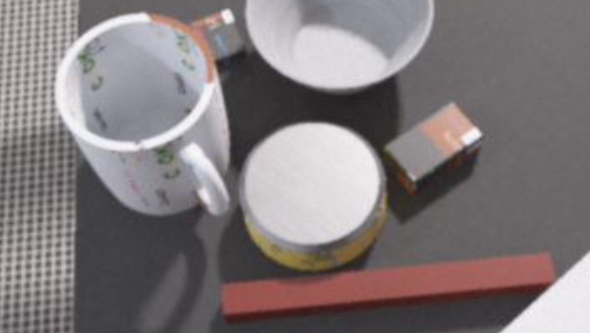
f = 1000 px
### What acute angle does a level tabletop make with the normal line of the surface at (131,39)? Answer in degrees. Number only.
0

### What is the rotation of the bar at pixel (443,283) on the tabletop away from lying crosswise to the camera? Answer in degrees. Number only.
4

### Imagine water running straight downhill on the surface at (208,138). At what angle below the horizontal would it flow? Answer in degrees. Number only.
89

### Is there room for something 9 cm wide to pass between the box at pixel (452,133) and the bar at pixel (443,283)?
nope

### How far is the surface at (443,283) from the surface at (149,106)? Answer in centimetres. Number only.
22

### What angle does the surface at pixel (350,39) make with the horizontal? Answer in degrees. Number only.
0

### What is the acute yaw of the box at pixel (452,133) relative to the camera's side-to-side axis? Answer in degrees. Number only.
35

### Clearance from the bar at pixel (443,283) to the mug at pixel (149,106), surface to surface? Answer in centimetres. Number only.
4

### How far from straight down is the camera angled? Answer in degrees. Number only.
27

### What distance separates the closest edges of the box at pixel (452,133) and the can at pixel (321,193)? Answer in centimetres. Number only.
1

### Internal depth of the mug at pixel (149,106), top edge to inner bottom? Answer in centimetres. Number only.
9

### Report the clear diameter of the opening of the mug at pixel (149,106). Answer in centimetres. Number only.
8

